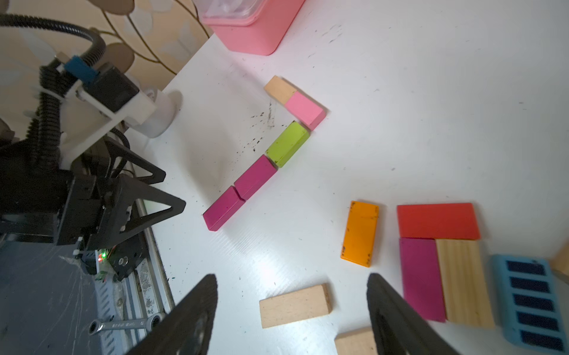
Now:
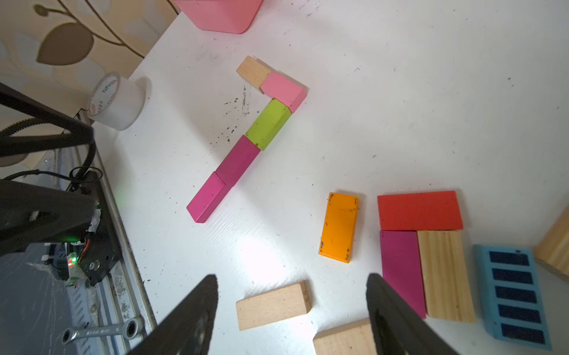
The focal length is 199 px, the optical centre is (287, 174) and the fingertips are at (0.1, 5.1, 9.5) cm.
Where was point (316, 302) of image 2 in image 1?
[336, 304]
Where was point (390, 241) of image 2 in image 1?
[410, 248]
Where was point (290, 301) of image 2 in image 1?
[312, 301]
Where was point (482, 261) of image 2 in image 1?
[500, 270]
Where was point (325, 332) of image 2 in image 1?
[346, 333]
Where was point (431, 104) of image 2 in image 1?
[446, 124]
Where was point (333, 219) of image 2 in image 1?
[355, 226]
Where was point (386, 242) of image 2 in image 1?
[406, 249]
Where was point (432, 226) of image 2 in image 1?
[450, 235]
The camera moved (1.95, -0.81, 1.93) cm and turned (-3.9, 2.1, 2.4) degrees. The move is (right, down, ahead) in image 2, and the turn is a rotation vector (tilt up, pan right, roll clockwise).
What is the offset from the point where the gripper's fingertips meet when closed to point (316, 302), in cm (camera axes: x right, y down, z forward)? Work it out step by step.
In image 1: (336, 304)
Lens distortion: small
With the camera's turn undone = (336, 304) rotated by (3.9, -2.1, -2.4) degrees = (331, 283)
Parallax in y = 283 − 302 = -19 px
Pixels from centre = 283 − 174 = 109 px
Depth = (focal length × move down − pixels from centre × move ahead) ÷ parallax = (199 × (-0.81) − 109 × 1.93) ÷ (-19) = (-161.19 − 210.37) ÷ (-19) = -371.56 ÷ (-19) = 19.6 cm
Right of the camera ≈ 2.8 cm
Down from the camera ≈ 11.8 cm
From the fingertips = (right, down, depth) − fingertips = (2.8, 11.8, 19.6) − (0.1, 5.1, 9.5) = (2.7, 6.7, 10.1) cm
If I closed now, would that point be between the fingertips? no
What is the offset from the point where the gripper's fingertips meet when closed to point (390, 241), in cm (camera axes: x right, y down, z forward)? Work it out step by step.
In image 1: (410, 248)
Lens distortion: small, but non-square pixels can throw off triangulation
Depth ≈ 17.1 cm
Right of the camera ≈ 8.9 cm
Down from the camera ≈ 5.3 cm
From the fingertips = (right, down, depth) − fingertips = (8.9, 5.3, 17.1) − (0.1, 5.1, 9.5) = (8.8, 0.2, 7.6) cm
If I closed now, would that point be between the fingertips? no
